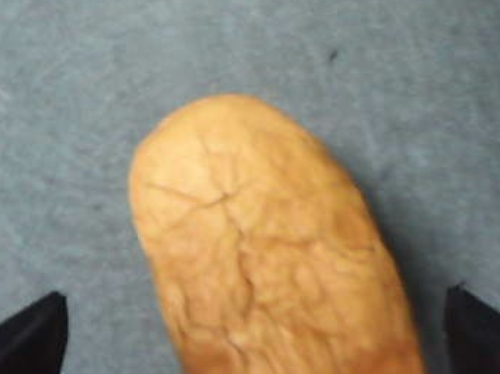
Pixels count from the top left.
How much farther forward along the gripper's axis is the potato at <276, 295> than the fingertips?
0.7 cm.
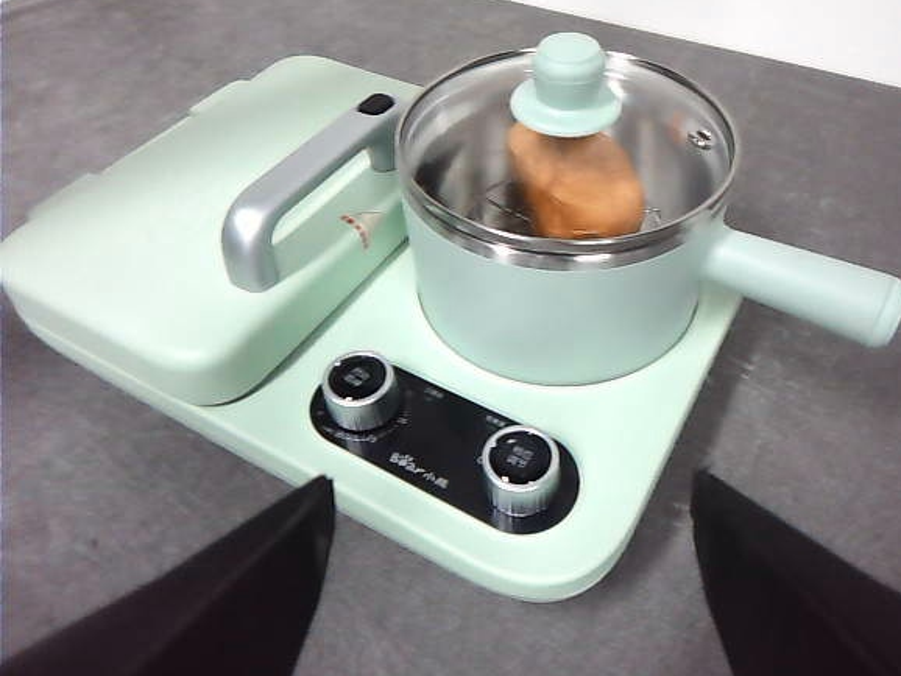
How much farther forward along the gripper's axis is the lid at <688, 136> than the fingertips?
24.0 cm.
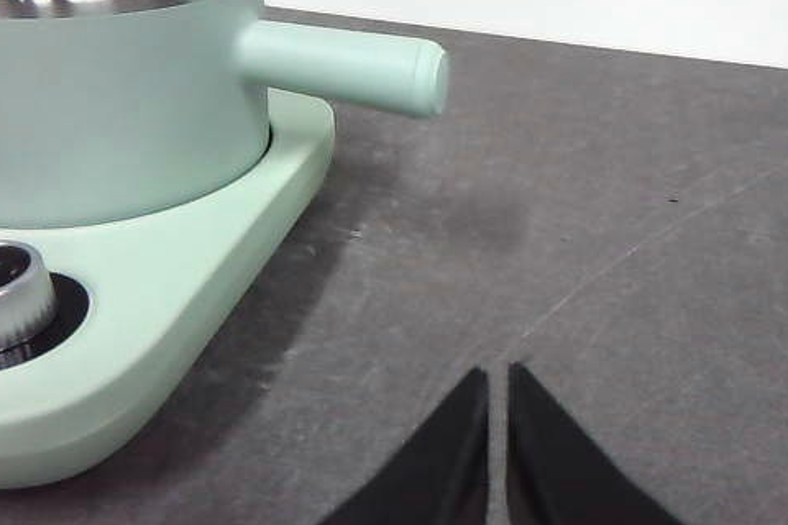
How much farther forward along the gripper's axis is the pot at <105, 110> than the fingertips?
15.9 cm.
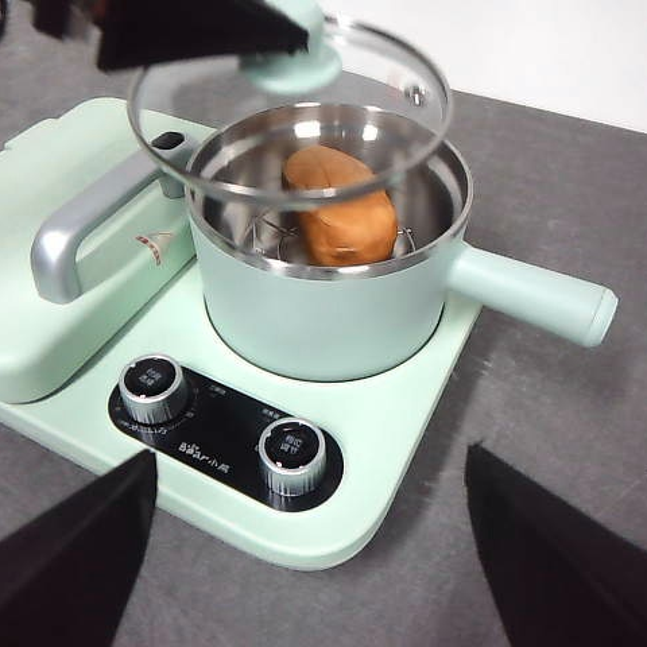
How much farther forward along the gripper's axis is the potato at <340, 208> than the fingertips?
21.9 cm.
